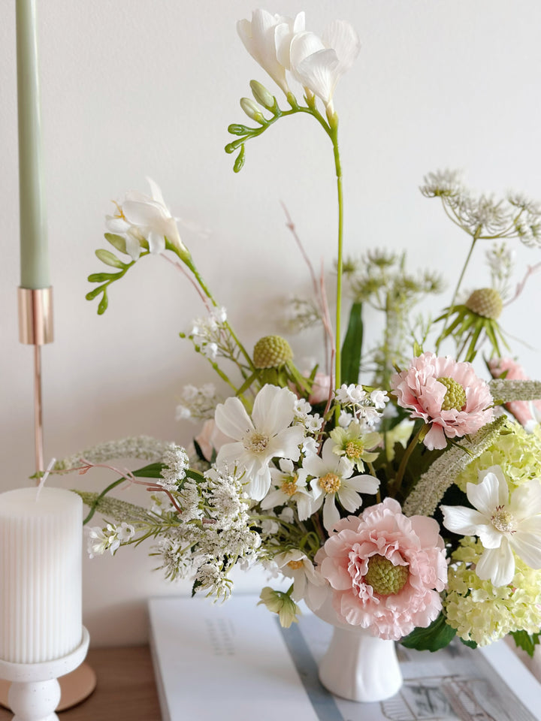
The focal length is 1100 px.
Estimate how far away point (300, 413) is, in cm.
78.7
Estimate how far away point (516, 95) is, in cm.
99.9
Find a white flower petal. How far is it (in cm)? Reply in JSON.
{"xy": [319, 73], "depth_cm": 76.0}
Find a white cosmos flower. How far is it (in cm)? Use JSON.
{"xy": [259, 435], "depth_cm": 78.8}
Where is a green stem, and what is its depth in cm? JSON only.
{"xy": [457, 288], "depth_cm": 93.1}
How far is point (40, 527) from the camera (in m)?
0.797
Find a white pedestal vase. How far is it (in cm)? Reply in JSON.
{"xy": [358, 662], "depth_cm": 90.3}
